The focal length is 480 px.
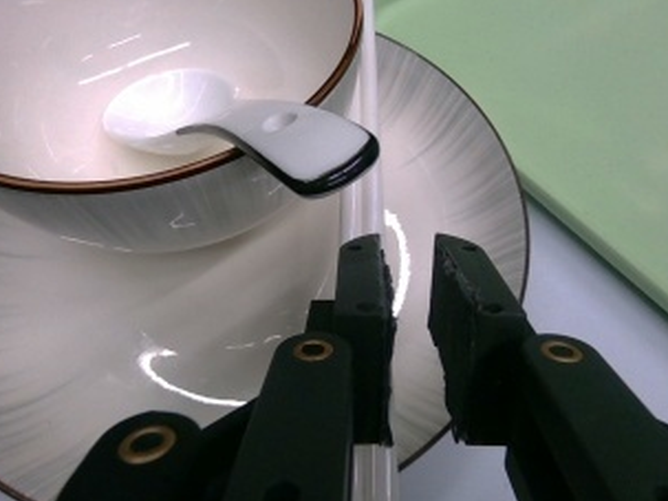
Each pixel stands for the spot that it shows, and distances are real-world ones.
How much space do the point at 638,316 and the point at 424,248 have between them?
8.1 cm

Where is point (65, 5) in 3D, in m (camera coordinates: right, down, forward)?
(-0.084, -0.077, 0.154)

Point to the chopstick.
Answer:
(362, 188)

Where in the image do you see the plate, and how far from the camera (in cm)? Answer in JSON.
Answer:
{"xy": [62, 334], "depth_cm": 15.1}

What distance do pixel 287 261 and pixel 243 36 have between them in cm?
7.9

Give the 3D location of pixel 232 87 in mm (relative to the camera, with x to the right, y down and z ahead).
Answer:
(-36, -58, 171)

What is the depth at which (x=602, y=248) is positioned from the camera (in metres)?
0.168

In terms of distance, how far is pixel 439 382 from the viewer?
130 millimetres

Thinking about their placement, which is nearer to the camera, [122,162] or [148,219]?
[148,219]

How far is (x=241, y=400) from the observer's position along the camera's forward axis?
14.3 cm

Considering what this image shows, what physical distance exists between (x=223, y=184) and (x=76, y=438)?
83 millimetres

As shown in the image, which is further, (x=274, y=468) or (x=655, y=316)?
(x=655, y=316)

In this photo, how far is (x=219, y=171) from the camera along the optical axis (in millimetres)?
101

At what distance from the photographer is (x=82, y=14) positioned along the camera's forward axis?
15.8 cm

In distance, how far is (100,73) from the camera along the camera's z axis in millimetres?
164

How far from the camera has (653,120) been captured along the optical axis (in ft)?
0.669

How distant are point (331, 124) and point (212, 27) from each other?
109mm

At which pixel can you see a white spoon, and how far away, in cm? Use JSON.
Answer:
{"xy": [252, 122], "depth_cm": 9.4}

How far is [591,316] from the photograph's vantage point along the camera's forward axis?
16.3cm

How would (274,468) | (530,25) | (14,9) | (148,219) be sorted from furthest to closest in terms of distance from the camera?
1. (530,25)
2. (14,9)
3. (148,219)
4. (274,468)
